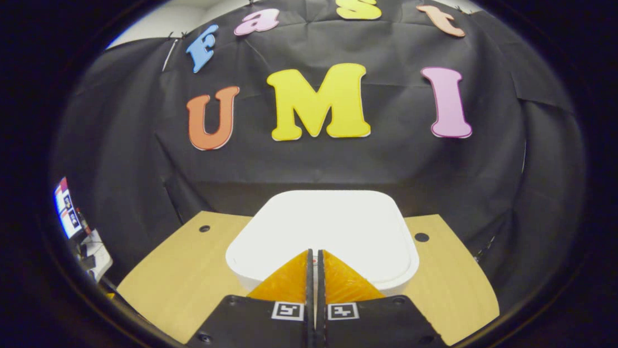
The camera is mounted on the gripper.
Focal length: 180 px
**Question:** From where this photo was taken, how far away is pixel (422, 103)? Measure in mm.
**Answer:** ~464 mm

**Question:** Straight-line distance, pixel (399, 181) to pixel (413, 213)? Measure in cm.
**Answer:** ~19.2 cm

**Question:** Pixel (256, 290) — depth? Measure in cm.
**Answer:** ~8.1 cm

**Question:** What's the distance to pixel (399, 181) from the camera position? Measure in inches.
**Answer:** ~22.9 in

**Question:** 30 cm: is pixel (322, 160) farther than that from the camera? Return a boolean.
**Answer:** True

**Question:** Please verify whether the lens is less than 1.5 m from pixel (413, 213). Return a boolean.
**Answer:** True

